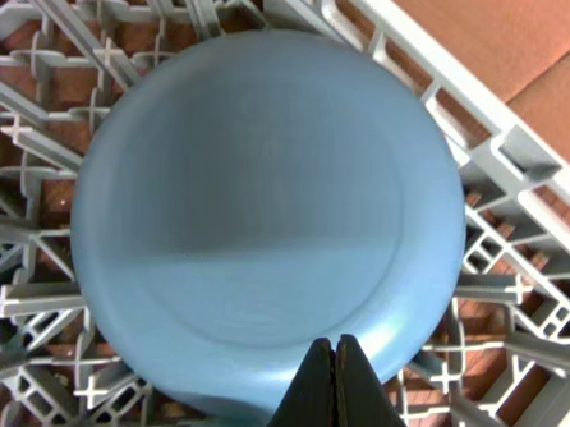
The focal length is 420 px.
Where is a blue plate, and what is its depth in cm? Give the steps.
Location: (269, 212)
Edge pixels: (79, 274), (453, 163)
Size in the image = sqrt((453 - 79)^2 + (274 - 163)^2) = 390 px
Real size: about 17.3 cm
Depth = focal length * real size / size in the image = 420 * 17.3 / 390 = 18.6 cm
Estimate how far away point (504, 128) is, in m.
0.195
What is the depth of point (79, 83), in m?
0.268
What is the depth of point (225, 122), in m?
0.181
